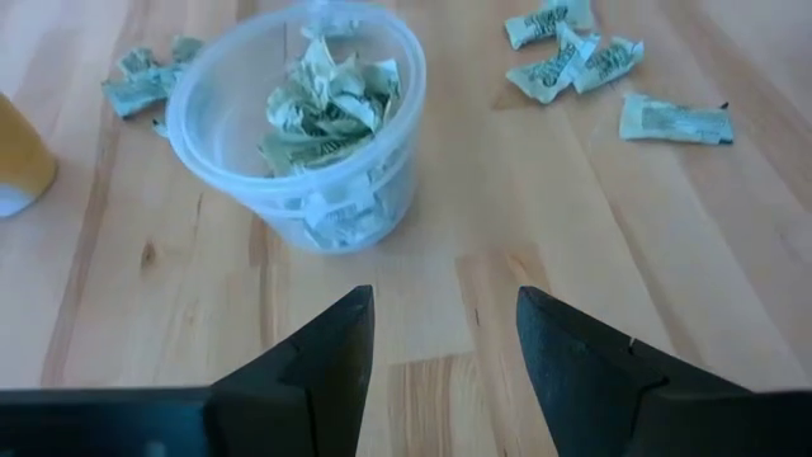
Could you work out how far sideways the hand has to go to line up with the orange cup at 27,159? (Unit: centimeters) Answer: 24.5 cm to the left.
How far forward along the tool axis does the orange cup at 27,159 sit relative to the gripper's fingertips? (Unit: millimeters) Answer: About 152 mm.
